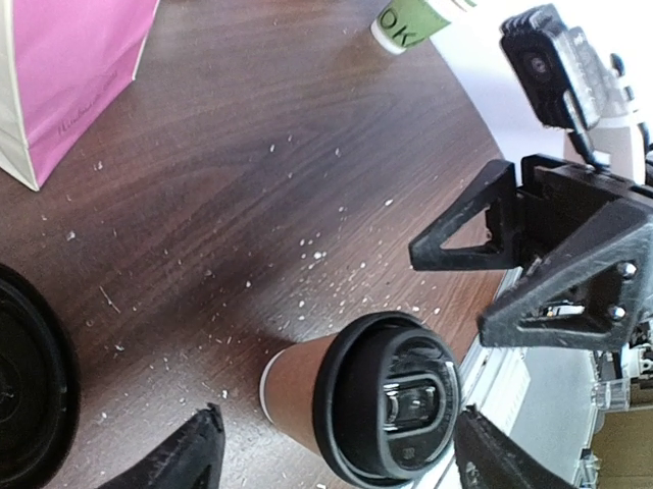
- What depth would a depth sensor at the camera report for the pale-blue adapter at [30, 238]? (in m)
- Not visible
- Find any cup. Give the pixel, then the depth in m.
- [306, 392], 0.145 m
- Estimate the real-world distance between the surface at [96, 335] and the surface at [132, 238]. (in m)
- 0.061 m
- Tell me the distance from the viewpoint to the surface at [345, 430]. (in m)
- 0.125 m
